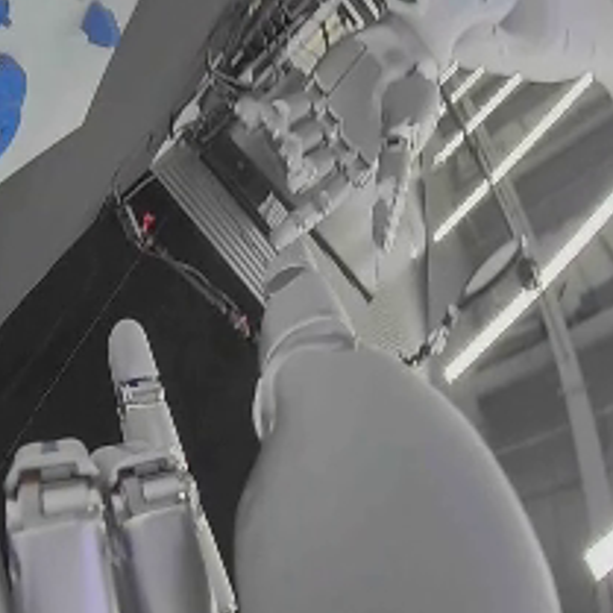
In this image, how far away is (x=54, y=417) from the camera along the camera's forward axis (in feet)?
2.405

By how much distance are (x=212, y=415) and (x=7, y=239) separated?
29.37 inches

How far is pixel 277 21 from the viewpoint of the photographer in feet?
2.049

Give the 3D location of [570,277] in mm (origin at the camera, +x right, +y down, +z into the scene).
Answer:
(2428, -301, 3280)

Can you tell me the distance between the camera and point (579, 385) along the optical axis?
2323 millimetres

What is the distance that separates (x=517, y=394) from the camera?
3191 millimetres

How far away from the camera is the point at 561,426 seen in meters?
2.758

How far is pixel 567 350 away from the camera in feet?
8.127

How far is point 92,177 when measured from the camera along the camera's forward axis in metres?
0.485

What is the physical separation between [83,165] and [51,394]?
20.80 inches

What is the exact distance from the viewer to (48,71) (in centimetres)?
21.2

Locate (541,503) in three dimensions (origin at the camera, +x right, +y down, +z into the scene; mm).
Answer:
(1804, 1087, 2559)

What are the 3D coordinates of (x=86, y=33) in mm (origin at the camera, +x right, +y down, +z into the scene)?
(-135, -149, 215)

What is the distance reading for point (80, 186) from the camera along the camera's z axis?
1.520 ft
